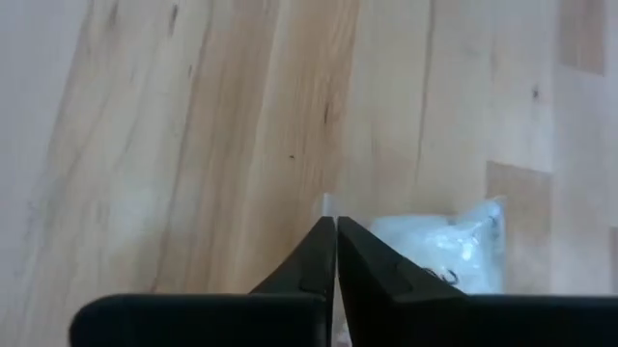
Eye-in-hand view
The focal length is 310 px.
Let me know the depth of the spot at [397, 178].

6.6 inches.

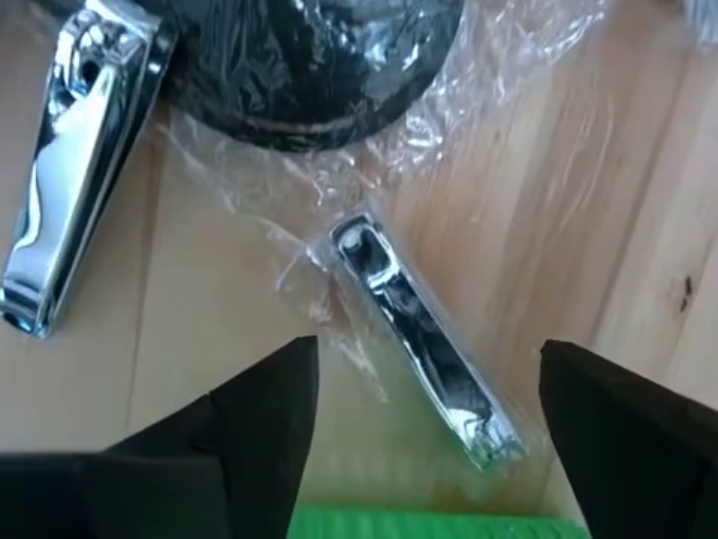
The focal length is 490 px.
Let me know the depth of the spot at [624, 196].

5.0 inches.

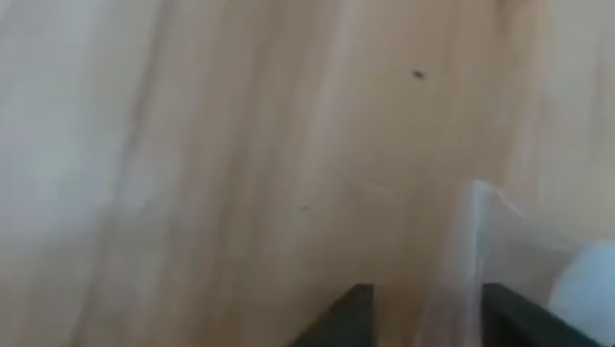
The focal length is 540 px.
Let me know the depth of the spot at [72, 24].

4.2 inches.

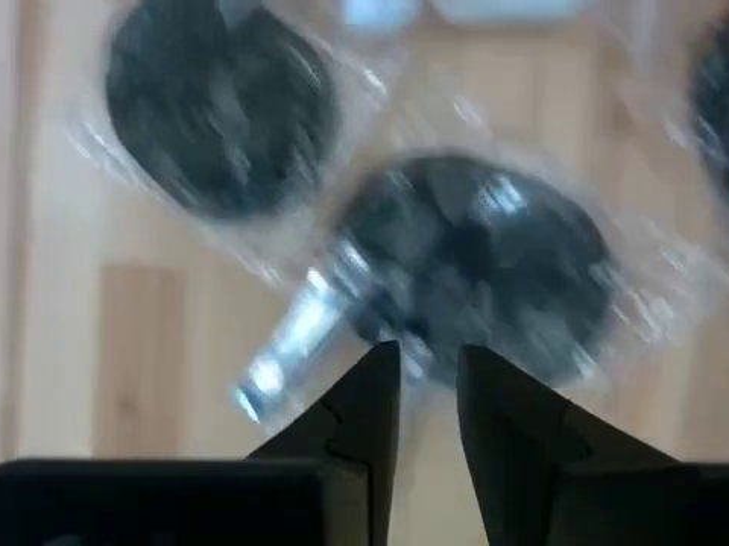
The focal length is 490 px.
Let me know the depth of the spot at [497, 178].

6.4 inches.

